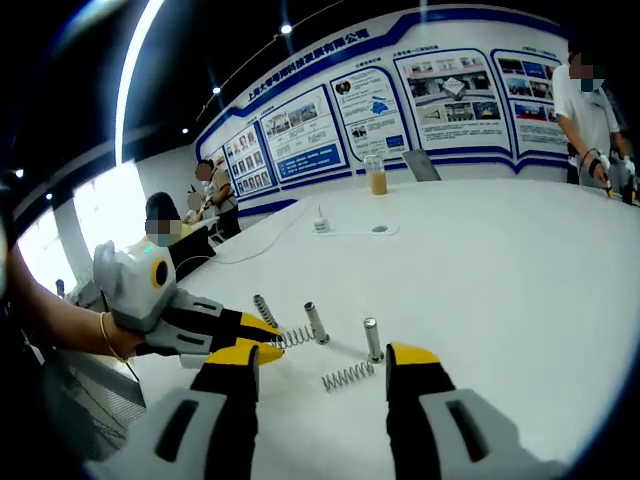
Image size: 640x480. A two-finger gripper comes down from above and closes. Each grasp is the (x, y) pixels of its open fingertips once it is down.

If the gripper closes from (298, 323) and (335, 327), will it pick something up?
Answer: Yes

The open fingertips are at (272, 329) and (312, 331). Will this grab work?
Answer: No

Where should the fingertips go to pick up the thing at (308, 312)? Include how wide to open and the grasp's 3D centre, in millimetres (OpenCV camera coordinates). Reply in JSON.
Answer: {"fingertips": [[297, 327], [336, 320]], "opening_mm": 48, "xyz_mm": [-8, 90, 234]}

